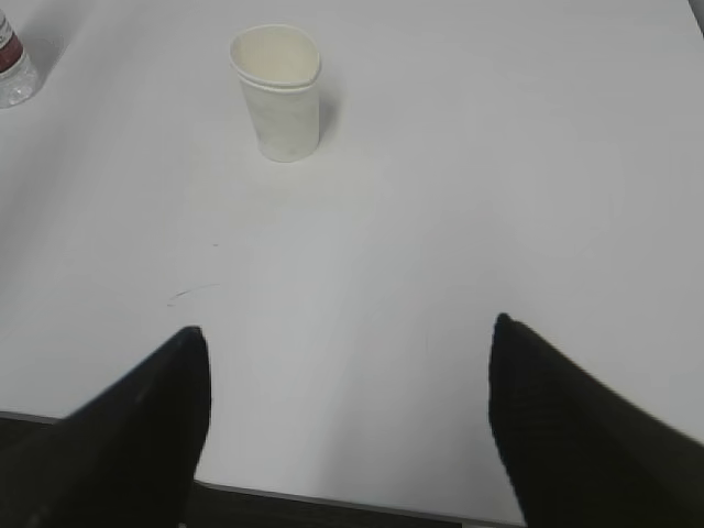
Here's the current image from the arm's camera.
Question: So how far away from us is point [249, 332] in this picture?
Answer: 36.7 cm

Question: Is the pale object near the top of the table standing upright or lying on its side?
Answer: It is standing upright.

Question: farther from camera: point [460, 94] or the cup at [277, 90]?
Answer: Point [460, 94]

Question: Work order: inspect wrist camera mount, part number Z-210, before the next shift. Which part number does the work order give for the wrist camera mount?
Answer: The work order gives part number Z-210.

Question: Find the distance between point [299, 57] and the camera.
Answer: 43.6 cm

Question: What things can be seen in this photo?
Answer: A white cup-shaped object, part of a clear bottle with a dark red label, a pale tabletop and two dark gripper fingers are in view.

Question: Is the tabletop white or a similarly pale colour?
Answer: Yes, the tabletop is a pale, whitish colour.

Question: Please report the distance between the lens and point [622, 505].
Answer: 7.1 cm

